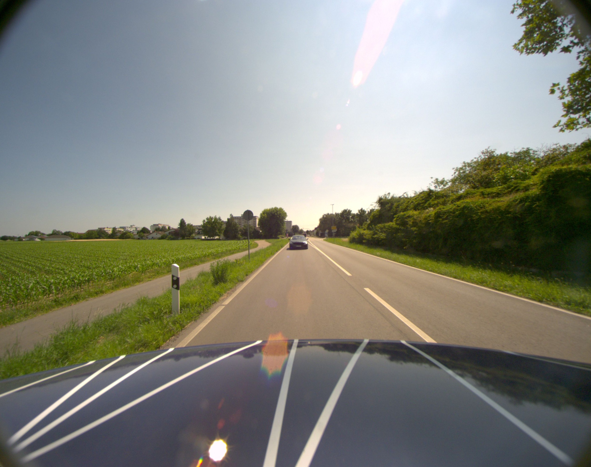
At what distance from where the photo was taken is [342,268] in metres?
9.83

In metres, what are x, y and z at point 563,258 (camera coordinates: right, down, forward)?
(8.21, 0.71, 6.39)

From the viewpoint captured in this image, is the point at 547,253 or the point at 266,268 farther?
the point at 266,268

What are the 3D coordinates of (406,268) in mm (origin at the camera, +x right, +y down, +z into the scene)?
(5067, 1527, 9584)

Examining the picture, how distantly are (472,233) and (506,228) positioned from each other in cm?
143

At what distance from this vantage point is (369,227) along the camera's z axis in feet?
84.7

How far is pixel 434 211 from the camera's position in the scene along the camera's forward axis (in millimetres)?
12556

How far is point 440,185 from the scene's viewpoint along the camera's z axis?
18.6 metres

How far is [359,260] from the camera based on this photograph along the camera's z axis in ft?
41.9

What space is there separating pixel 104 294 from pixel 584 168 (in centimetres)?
1781

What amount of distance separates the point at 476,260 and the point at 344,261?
5942mm

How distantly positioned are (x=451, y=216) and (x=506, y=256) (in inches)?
119

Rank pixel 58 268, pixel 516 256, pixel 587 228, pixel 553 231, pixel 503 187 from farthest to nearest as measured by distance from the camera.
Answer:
pixel 58 268 → pixel 503 187 → pixel 516 256 → pixel 553 231 → pixel 587 228

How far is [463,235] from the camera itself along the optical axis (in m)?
9.69

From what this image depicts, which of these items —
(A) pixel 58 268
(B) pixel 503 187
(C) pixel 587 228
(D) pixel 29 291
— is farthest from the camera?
(A) pixel 58 268

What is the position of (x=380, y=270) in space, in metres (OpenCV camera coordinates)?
(3.81, 1.55, 9.39)

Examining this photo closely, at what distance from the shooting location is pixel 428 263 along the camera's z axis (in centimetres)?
1018

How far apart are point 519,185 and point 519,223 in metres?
2.93

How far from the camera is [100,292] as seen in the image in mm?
8414

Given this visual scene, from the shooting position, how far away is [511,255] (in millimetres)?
7611

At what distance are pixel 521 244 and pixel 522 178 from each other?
16.3 feet

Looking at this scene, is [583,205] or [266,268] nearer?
[583,205]

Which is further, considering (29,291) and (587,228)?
(29,291)
